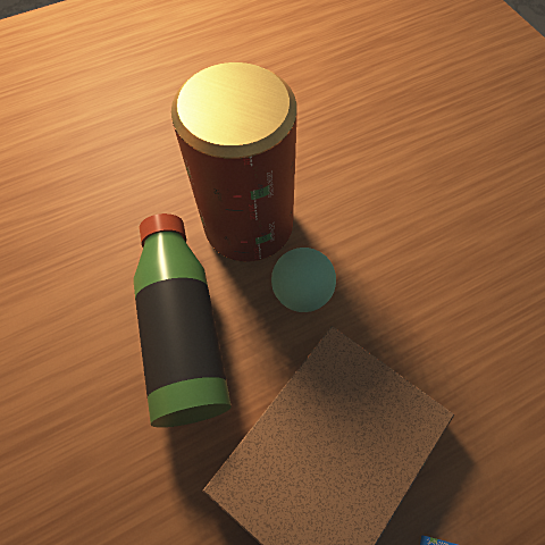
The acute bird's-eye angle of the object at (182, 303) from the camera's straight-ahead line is 11 deg.
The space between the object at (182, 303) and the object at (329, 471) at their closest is 1.7cm.
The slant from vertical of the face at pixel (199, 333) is 51 deg.
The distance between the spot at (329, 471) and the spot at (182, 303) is 12.7cm.
